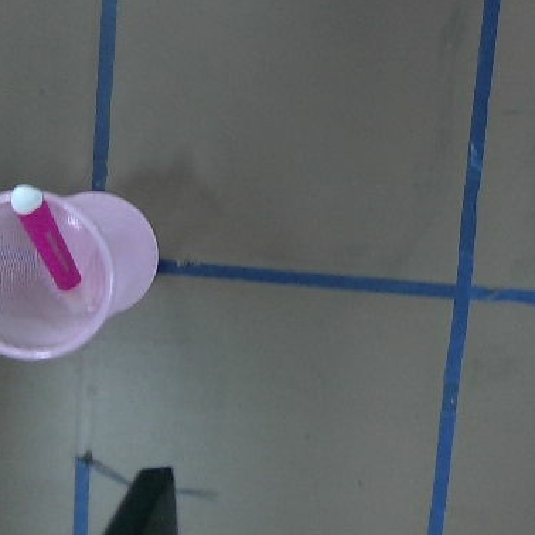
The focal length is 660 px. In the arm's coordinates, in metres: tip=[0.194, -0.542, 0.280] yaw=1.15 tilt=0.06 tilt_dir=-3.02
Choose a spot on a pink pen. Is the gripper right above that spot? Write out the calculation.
Pink pen: at (29, 203)
Going straight down, the gripper lands at: (355, 304)
Offset right in the image ≈ -0.159 m
Offset up in the image ≈ 0.070 m
Image right, in the arm's axes = (cos(yaw), sin(yaw)) = (cos(1.15), sin(1.15)) = (0.408, 0.913)
Image up, in the arm's axes = (-sin(yaw), cos(yaw)) = (-0.913, 0.408)
Move = offset right * image right + offset up * image up = -0.159 * (0.408, 0.913) + 0.070 * (-0.913, 0.408) = (-0.129, -0.117) m
Goal = tip + move = (0.194, -0.542) + (-0.129, -0.117) = (0.065, -0.659) m
Distance to move = sqrt((-0.129)^2 + (-0.117)^2) = 0.174 m
Lined up (within 0.02 m)? 0.174 >= 0.02, so no
